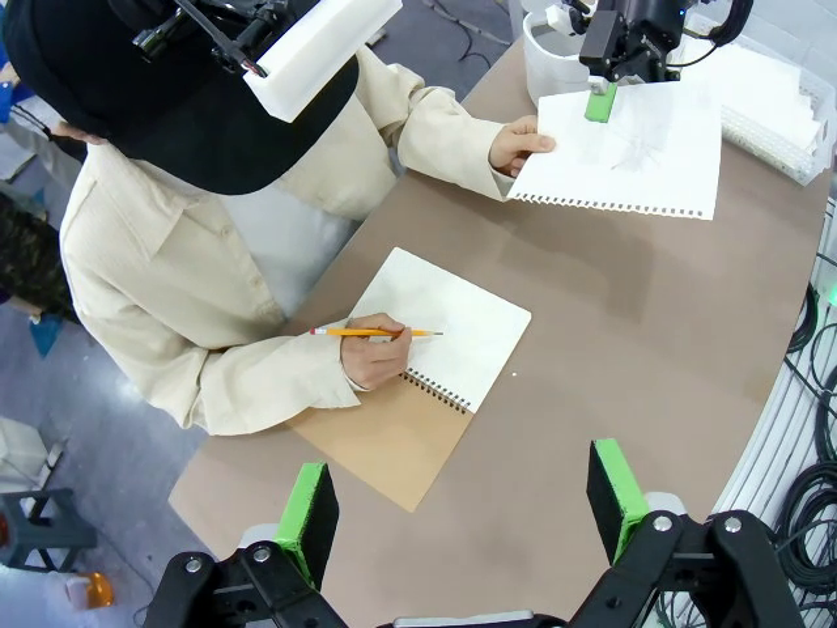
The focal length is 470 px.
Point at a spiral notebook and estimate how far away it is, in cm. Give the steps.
Position in the image: (396, 438)
Endpoints: (350, 470), (464, 280)
Size in the image = sqrt((464 - 350)**2 + (470 - 280)**2) = 222 px
Actual size ~ 27.9 cm
Distance = focal length * actual size / size in the image = 470 * 27.9 / 222 = 59.1 cm
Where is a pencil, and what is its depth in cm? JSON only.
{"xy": [349, 332], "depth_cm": 52.7}
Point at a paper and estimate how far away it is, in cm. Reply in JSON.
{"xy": [646, 162], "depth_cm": 38.0}
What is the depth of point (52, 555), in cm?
146.9
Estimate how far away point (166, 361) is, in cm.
55.4
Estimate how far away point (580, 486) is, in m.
0.500
